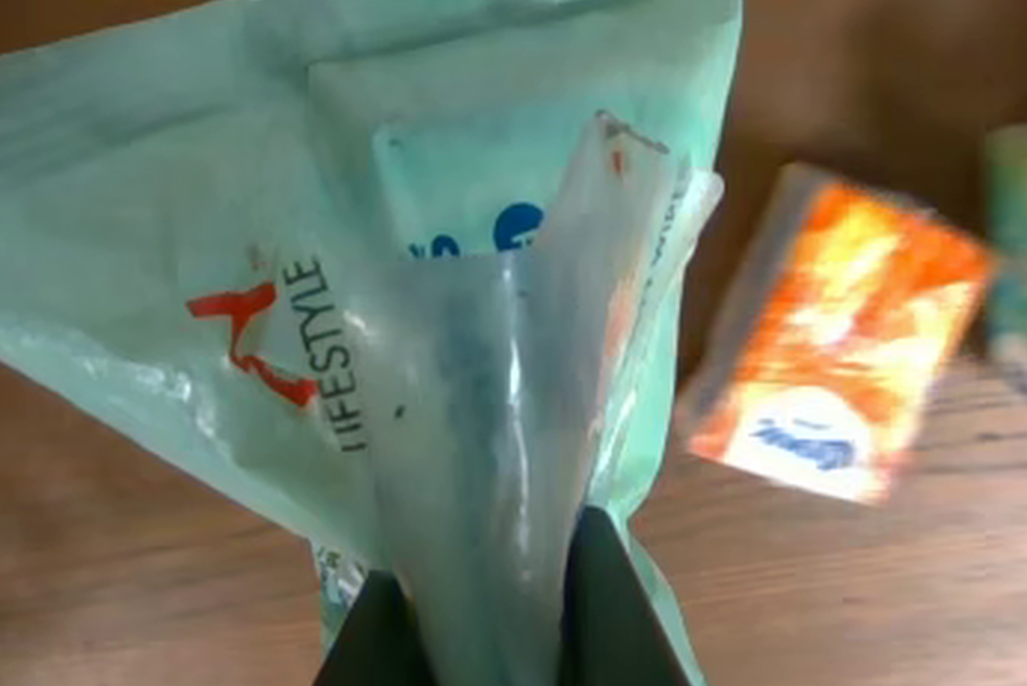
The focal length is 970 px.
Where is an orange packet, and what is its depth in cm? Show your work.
Pixel: (862, 280)
Edge pixels: (770, 477), (894, 207)
Size in the image = √((894 − 770)² + (477 − 207)²) = 297 px
Actual size ≈ 7.6 cm
Distance from the camera = focal length × actual size ÷ size in the image = 970 × 7.6 ÷ 297 = 24.8 cm
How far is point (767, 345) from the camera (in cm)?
24.4
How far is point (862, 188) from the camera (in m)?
0.260
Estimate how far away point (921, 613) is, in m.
0.288
